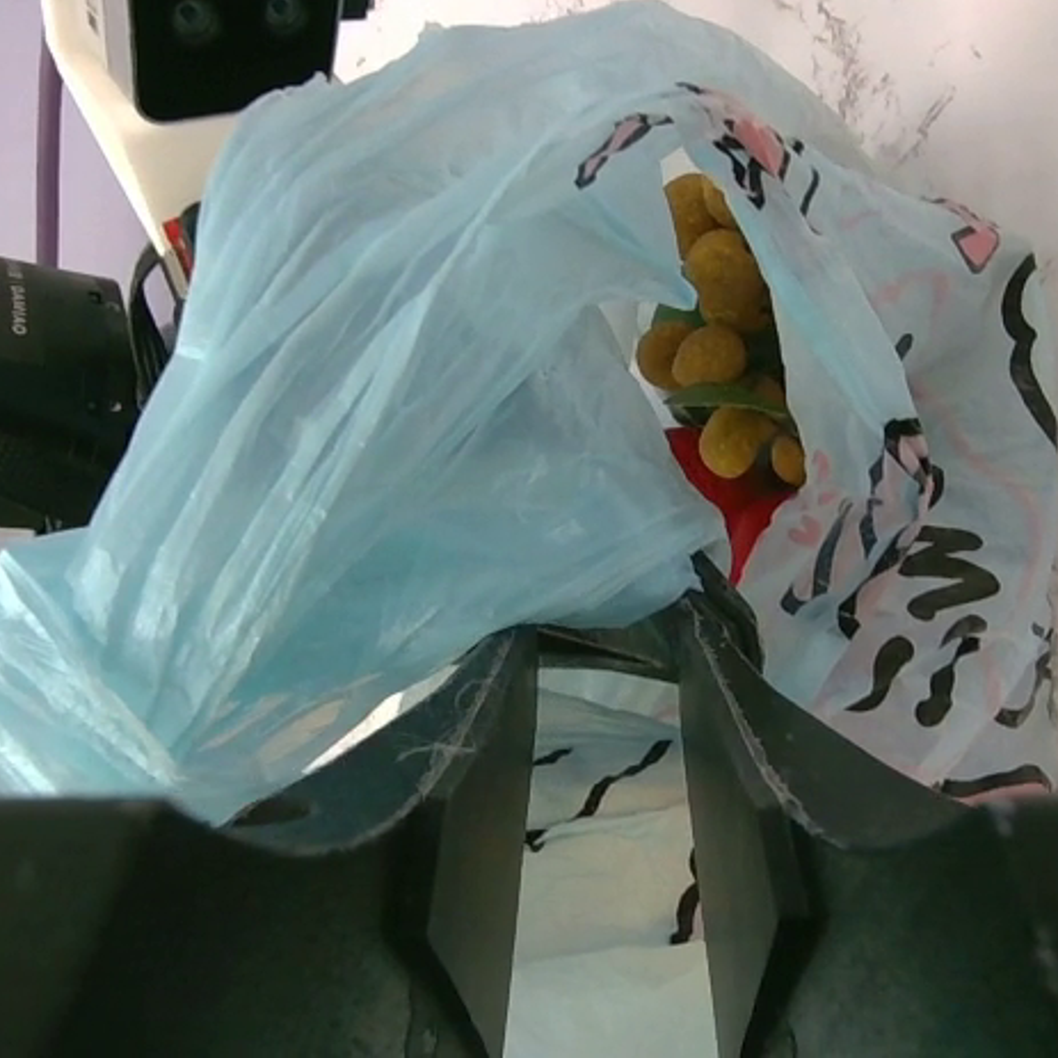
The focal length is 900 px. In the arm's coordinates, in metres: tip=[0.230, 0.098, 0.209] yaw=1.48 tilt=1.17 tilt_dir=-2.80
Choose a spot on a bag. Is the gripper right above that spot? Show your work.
Bag: pixel (401, 458)
Spot straight below the gripper: (611, 636)
Error right in the picture ≈ -0.002 m
Error up in the picture ≈ 0.026 m
Picture right, in the arm's axes = (cos(yaw), sin(yaw)) = (cos(1.48), sin(1.48)) = (0.091, 0.996)
Picture up, in the arm's axes = (-sin(yaw), cos(yaw)) = (-0.996, 0.091)
Move = error right × picture right + error up × picture up = -0.002 × (0.091, 0.996) + 0.026 × (-0.996, 0.091) = (-0.026, 0.000) m
Goal = tip + move = (0.230, 0.098) + (-0.026, 0.000) = (0.204, 0.098) m
Length of the move = √((-0.026)² + 0.000²) = 0.026 m
Lined up (within 0.02 m)? 0.026 ≥ 0.02, so no
